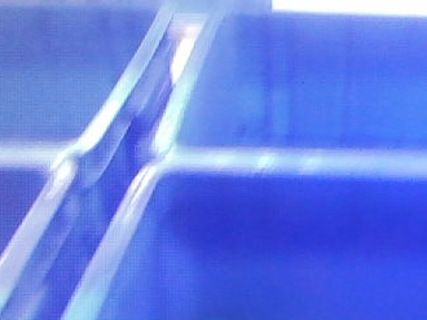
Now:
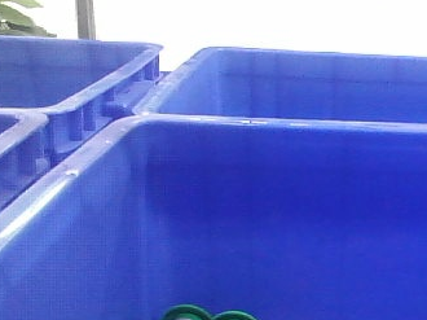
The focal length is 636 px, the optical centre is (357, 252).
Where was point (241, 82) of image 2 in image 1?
[252, 47]
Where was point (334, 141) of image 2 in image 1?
[346, 185]
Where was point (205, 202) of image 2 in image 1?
[226, 236]
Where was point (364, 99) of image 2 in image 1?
[377, 63]
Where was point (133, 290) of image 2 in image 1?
out of view
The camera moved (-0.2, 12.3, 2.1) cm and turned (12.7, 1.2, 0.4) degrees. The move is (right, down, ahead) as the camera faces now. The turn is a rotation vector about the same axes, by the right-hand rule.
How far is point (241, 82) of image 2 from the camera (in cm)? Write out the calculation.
Same point in image 1: (252, 47)
Lens distortion: small
Without the rotation = (252, 47) rotated by (-12.7, -1.2, -0.4) degrees = (242, 195)
Shift in y = 195 - 82 = 113 px
Pixels from centre = 195 - 252 = -57 px
Depth = (focal length · move down - pixels from centre · move ahead) / shift = (636 · 12.3 - (-57) · 2.1) / 113 = (7822.8 - (-119.7)) / 113 = 7942.5 / 113 = 70.3 cm
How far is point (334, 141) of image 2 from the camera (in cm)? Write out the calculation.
Same point in image 1: (346, 185)
Lens distortion: small
Without the rotation = (346, 185) rotated by (-12.7, -1.2, -0.4) degrees = (333, 327)
Shift in y = 327 - 141 = 186 px
Pixels from centre = 327 - 252 = 75 px
Depth = (focal length · move down - pixels from centre · move ahead) / shift = (636 · 12.3 - 75 · 2.1) / 186 = (7822.8 - 157.5) / 186 = 7665.3 / 186 = 41.2 cm
